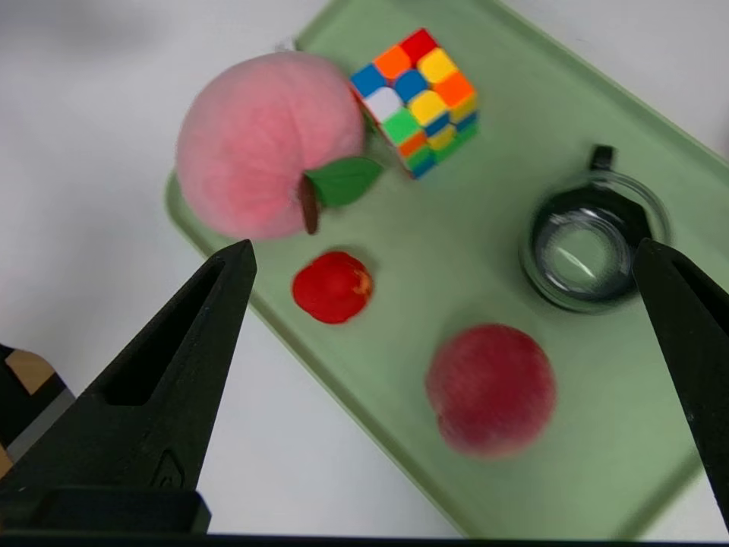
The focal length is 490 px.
Operator: How far into the scene is the point at (426,367), counting from the camera? (in inches) Leave out the unit.
Robot: 12
Operator: How far into the scene is the point at (221,159), counting from the camera? (in inches) Leave out the unit.
Robot: 11
Operator: How far into the scene is the point at (663,130), counting from the camera? (in inches) Leave out the unit.
Robot: 12
Operator: How far into the scene is the point at (615,330), counting from the camera? (in inches) Leave out the unit.
Robot: 11
Operator: How far into the scene is the point at (556,301), counting from the camera? (in inches) Leave out the unit.
Robot: 10
Operator: How far into the scene is the point at (3,215), counting from the camera? (in inches) Leave out the unit.
Robot: 16
